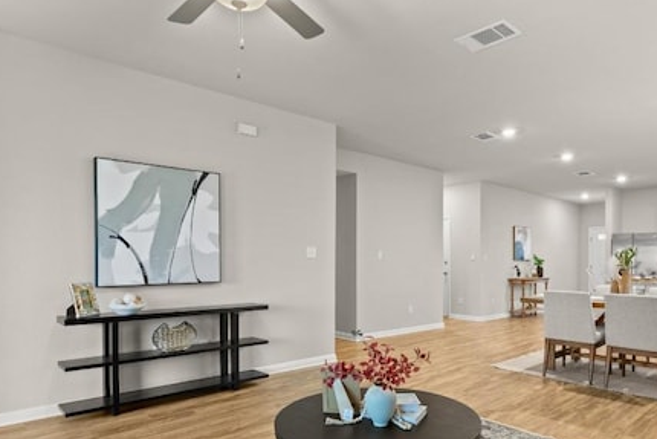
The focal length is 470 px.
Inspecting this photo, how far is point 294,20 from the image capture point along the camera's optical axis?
262cm

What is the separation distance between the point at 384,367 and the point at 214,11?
2.48m

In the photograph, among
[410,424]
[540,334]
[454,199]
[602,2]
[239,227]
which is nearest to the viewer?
[410,424]

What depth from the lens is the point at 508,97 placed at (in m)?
4.37

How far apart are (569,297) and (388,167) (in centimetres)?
357

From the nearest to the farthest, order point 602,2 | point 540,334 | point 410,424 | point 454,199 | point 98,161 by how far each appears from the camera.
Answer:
point 410,424 → point 602,2 → point 98,161 → point 540,334 → point 454,199

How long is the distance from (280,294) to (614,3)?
3.68 metres

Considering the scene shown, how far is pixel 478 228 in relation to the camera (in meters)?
8.69

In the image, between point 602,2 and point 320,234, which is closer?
point 602,2

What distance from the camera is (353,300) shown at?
6589mm

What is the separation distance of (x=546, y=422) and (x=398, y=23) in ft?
9.60

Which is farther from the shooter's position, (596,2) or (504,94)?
(504,94)

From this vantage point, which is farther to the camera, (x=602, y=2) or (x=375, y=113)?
(x=375, y=113)

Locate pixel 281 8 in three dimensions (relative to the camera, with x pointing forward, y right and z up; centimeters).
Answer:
(254, -23, 108)

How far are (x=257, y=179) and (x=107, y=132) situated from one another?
1.37 meters

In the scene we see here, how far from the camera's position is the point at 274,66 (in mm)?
3898

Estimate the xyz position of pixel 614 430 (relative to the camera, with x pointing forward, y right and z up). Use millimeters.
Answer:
(2925, 1963, -1444)

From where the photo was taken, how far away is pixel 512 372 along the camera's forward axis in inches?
179

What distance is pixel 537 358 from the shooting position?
5.11 m

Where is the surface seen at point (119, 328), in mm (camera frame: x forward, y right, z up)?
(3874, -1673, -893)

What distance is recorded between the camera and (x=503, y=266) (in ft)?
30.2

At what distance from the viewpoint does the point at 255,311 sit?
461cm

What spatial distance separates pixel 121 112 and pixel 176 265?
4.33 feet
